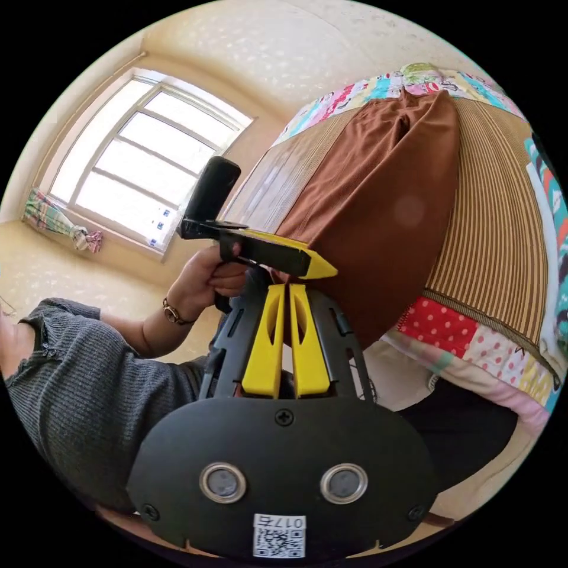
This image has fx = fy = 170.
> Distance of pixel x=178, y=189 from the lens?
~1295 millimetres
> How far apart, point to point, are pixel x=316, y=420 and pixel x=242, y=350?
~44 millimetres
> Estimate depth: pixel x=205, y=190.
~161 millimetres
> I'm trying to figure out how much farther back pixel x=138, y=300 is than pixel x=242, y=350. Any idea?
~1019 millimetres
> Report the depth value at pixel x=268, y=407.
~47 millimetres
